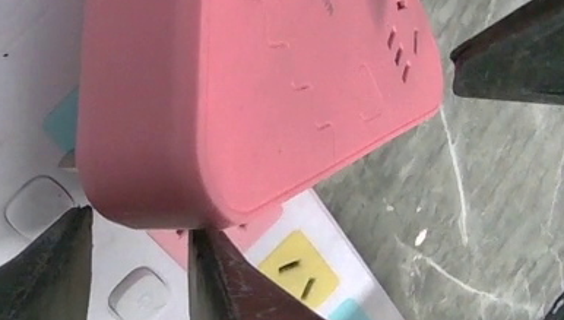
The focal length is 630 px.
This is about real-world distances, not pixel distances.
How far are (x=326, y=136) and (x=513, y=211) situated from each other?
206 millimetres

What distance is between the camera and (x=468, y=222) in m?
0.306

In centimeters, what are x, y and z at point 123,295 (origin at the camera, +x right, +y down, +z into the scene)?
(-4.4, 3.7, 16.9)

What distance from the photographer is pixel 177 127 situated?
0.107 meters

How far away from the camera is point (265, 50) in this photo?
0.124 metres

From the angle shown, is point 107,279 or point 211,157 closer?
point 211,157

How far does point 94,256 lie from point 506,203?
0.720ft

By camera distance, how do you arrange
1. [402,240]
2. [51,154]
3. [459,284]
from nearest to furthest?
[51,154], [402,240], [459,284]

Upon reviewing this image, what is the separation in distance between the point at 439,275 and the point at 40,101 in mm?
223

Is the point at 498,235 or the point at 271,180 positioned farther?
the point at 498,235

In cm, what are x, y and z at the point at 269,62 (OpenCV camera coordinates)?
(-0.3, -1.9, 12.5)

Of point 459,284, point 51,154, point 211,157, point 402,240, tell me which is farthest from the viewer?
point 459,284

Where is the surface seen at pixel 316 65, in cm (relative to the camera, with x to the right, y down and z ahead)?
(0.7, -2.1, 14.2)

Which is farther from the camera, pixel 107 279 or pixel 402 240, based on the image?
pixel 402 240

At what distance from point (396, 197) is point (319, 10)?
0.142 m

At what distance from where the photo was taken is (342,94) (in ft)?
0.503

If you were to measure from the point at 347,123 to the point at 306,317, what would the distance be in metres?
0.075

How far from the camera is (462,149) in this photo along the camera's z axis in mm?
285

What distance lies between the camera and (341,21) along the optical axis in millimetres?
153

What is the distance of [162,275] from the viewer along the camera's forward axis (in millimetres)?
177

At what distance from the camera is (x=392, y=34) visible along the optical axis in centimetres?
18.2

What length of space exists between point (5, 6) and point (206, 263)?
0.070 m

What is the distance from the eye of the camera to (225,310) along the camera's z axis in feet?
0.287
